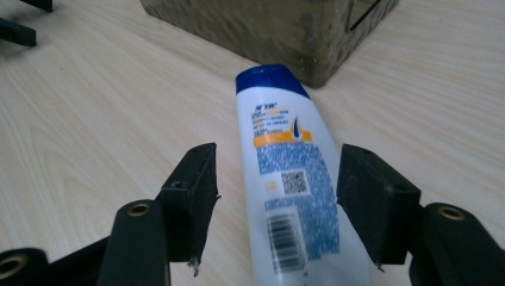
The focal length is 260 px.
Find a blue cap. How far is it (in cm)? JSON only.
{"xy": [268, 75], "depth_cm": 18.3}
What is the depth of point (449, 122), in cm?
18.0
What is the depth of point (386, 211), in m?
0.070
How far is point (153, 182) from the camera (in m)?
0.193
